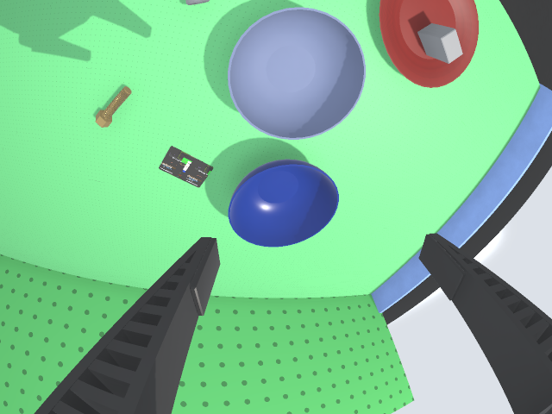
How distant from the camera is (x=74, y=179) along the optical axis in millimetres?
359

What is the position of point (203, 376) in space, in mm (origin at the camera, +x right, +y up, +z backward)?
(-198, -461, -529)

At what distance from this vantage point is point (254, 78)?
311 millimetres

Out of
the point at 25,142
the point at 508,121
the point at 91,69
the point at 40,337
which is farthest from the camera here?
the point at 508,121

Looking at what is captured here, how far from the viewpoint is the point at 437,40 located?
25.1 centimetres

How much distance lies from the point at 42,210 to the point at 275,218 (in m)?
0.557

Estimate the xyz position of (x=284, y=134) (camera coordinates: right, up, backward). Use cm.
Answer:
(1.2, 10.3, -33.7)

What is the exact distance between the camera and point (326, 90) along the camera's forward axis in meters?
0.337

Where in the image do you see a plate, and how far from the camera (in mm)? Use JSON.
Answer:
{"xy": [410, 45], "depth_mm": 299}

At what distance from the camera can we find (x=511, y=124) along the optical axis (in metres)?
0.447

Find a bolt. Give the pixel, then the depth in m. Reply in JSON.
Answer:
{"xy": [106, 115], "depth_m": 0.285}

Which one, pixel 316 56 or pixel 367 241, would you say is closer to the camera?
pixel 316 56

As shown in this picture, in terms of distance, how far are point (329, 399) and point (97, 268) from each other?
0.802 metres

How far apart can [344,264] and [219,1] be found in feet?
2.427

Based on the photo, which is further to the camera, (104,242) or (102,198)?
(104,242)

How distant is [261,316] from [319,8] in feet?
2.658

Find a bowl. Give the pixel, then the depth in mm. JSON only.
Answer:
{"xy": [296, 73], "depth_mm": 321}

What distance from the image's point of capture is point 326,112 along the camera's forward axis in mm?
345

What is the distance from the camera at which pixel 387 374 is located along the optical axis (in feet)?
2.296

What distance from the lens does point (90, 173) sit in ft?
1.186

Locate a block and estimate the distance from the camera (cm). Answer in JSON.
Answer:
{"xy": [441, 42], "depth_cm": 24.7}

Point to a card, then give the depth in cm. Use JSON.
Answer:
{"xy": [185, 166], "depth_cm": 40.1}
